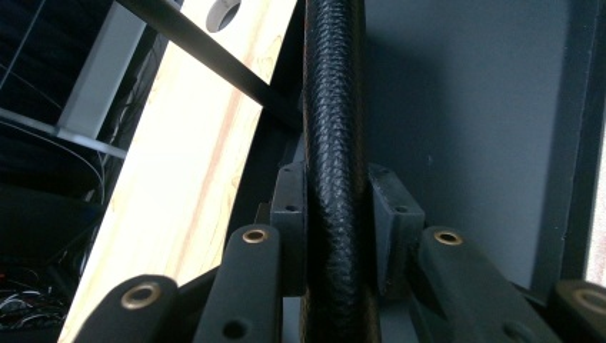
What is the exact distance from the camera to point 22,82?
120.4 centimetres

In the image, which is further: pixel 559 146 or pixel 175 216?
pixel 175 216

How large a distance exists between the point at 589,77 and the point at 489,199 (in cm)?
6.4

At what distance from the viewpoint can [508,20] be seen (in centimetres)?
15.4

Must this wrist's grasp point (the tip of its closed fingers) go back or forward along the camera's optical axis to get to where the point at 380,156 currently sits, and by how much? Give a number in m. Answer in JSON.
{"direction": "forward", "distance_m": 0.058}

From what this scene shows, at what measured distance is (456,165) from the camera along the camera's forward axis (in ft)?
0.487

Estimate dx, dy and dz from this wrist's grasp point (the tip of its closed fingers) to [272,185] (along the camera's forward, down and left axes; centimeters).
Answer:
(8.4, 0.2, 2.9)

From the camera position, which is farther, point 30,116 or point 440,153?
point 30,116

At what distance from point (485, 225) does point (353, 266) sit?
8.2cm

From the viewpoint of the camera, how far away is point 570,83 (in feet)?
0.431

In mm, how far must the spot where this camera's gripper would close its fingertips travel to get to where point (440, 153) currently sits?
74

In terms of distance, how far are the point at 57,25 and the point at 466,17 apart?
1594 mm

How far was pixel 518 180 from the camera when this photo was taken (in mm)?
132

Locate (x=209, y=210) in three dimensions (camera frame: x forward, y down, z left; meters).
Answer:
(0.235, 0.030, 0.070)

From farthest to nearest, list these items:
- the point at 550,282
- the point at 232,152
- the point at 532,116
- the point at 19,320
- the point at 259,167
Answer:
the point at 19,320
the point at 232,152
the point at 259,167
the point at 532,116
the point at 550,282

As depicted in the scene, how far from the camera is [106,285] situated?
0.279m

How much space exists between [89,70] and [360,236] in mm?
1479

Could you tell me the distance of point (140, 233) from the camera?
0.274 m

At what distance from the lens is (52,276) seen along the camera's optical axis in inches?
51.89

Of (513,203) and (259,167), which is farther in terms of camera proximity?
(259,167)

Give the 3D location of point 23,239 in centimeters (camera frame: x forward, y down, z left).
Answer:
(115.2, 25.7, 104.3)

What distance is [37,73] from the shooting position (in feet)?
4.050

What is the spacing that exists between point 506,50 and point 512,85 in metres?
0.019

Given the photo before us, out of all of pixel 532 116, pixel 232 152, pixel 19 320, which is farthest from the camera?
pixel 19 320

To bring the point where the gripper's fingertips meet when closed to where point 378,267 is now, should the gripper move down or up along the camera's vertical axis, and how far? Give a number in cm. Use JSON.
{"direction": "down", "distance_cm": 2.0}

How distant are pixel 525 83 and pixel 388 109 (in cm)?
6.4

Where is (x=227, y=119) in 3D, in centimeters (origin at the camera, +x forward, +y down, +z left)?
(25.4, -4.2, 6.1)
